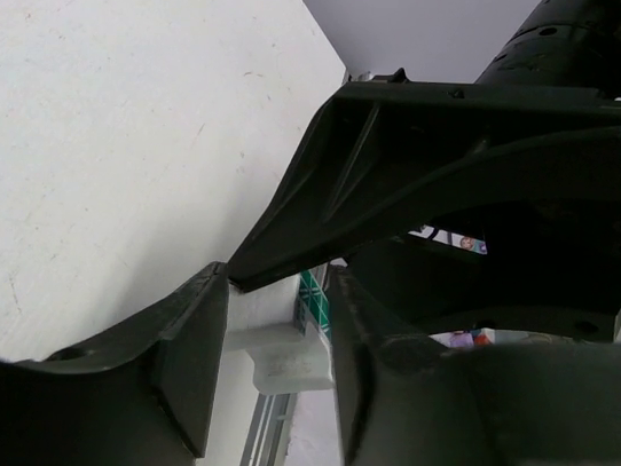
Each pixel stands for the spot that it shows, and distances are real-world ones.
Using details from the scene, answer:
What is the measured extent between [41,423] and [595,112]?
13.0 cm

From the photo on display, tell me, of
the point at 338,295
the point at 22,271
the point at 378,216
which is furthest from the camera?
the point at 22,271

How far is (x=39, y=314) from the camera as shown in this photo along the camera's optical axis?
0.245 metres

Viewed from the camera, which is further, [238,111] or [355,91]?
[238,111]

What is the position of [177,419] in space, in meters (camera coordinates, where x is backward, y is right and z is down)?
(-0.088, -0.026, 0.037)

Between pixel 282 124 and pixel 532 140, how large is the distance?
1.339 feet

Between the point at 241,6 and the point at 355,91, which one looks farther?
the point at 241,6

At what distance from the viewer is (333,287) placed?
12.5cm

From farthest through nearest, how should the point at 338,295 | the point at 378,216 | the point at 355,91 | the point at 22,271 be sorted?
the point at 22,271 > the point at 355,91 > the point at 378,216 > the point at 338,295

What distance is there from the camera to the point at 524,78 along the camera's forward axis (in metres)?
0.164

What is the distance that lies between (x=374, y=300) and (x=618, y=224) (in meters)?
0.087

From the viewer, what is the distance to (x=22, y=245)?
24.5 centimetres

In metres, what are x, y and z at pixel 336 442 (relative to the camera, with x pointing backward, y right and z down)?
(-0.431, 0.024, 0.199)

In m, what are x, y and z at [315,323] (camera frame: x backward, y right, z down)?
(-0.155, 0.002, 0.031)

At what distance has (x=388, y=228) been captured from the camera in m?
0.141

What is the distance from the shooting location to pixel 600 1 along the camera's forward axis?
184mm

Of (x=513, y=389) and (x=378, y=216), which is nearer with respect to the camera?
(x=513, y=389)

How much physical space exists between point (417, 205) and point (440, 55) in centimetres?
67.6

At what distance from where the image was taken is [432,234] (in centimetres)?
21.3

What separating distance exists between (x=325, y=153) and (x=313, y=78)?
0.464 metres

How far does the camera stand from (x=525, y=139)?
0.119m

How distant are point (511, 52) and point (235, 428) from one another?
306 mm

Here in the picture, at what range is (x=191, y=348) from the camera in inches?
3.95
